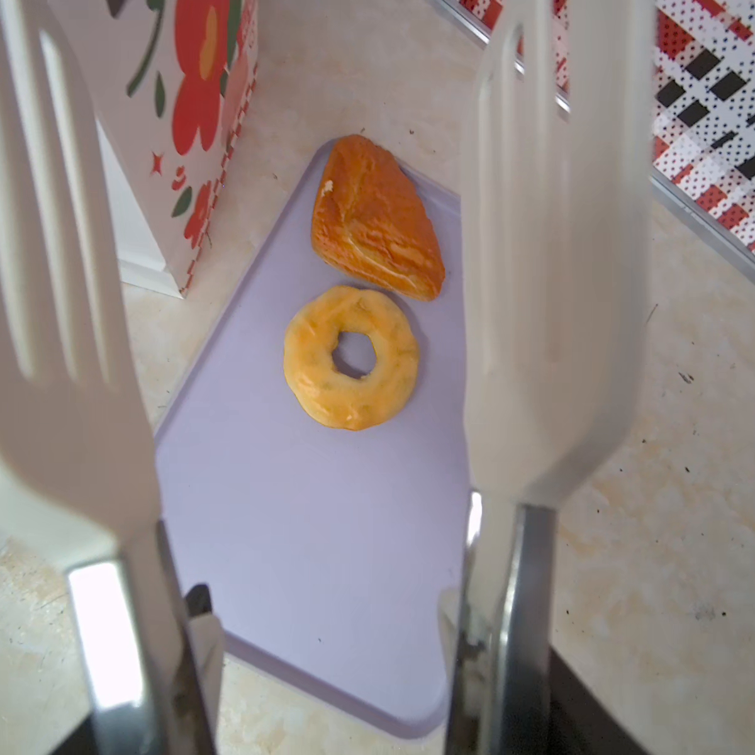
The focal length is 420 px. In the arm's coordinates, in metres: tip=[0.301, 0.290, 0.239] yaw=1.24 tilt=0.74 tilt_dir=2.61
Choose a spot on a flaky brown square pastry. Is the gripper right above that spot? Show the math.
Flaky brown square pastry: pixel (372, 218)
Going straight down, the gripper lands at: (278, 526)
Gap right in the image ~ 0.062 m
Gap up in the image ~ 0.210 m
Image right, in the arm's axes = (cos(yaw), sin(yaw)) = (cos(1.24), sin(1.24)) = (0.325, 0.946)
Image up, in the arm's axes = (-sin(yaw), cos(yaw)) = (-0.946, 0.325)
Move = gap right * image right + gap up * image up = 0.062 * (0.325, 0.946) + 0.210 * (-0.946, 0.325) = (-0.179, 0.127) m
New position = tip + move = (0.301, 0.290) + (-0.179, 0.127) = (0.122, 0.417) m
Length of the move = sqrt((-0.179)**2 + 0.127**2) = 0.219 m
Lined up (within 0.02 m)? 0.219 >= 0.02, so no
